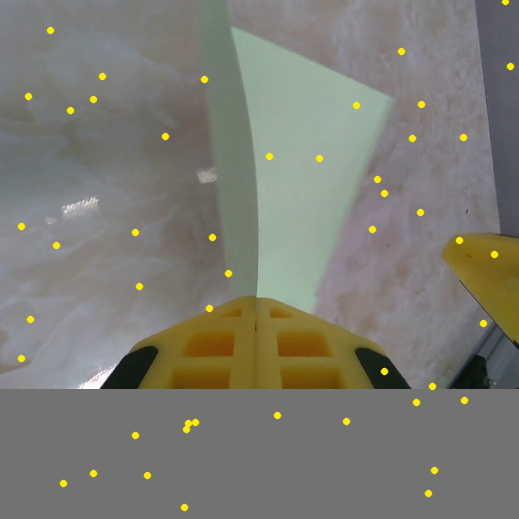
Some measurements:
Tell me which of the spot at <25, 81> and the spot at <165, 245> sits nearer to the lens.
The spot at <25, 81>.
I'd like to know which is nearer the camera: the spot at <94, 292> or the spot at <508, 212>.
The spot at <94, 292>.
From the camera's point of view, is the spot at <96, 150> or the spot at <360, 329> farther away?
The spot at <360, 329>.
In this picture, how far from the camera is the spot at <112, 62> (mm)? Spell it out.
One hundred sixty-three millimetres.
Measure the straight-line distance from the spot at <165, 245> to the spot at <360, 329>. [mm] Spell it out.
One hundred ninety-seven millimetres.
